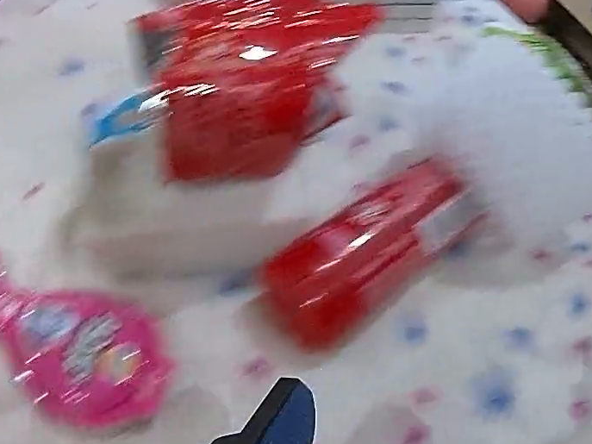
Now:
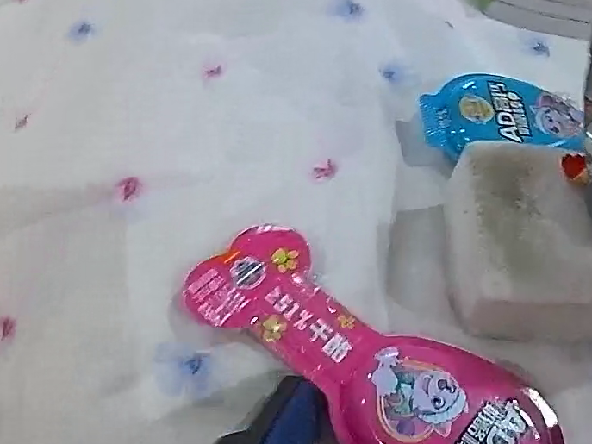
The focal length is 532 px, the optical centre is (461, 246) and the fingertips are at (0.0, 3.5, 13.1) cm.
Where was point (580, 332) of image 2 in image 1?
[184, 261]
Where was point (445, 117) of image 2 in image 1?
[107, 132]
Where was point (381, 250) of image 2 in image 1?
[58, 237]
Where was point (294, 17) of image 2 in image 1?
[32, 84]
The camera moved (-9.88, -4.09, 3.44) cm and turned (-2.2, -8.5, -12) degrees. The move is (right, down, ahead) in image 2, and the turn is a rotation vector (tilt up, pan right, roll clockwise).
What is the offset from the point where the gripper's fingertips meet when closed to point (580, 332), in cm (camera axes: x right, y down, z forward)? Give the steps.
Match in image 1: (184, 261)
Lens distortion: too large to triangulate
Depth: about 13.8 cm
Right of the camera = (x - centre x) * depth / focal length = (580 - 461) * 13.8 / 532 = 3.1 cm
Down from the camera = (y - centre y) * depth / focal length = (332 - 246) * 13.8 / 532 = 2.2 cm
Offset = (right, down, depth) - fingertips = (3.1, 2.2, 13.8) - (0.0, 3.5, 13.1) = (3.1, -1.3, 0.7) cm
Between the fingers? maybe
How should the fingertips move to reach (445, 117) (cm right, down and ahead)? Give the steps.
Match in image 1: (107, 132)
Lens distortion: too large to triangulate
Depth: about 16.2 cm
Right of the camera = (x - centre x) * depth / focal length = (445 - 461) * 16.2 / 532 = -0.5 cm
Down from the camera = (y - centre y) * depth / focal length = (117 - 246) * 16.2 / 532 = -3.9 cm
Offset = (right, down, depth) - fingertips = (-0.5, -3.9, 16.2) - (0.0, 3.5, 13.1) = (-0.5, -7.4, 3.1) cm
Between the fingers? no
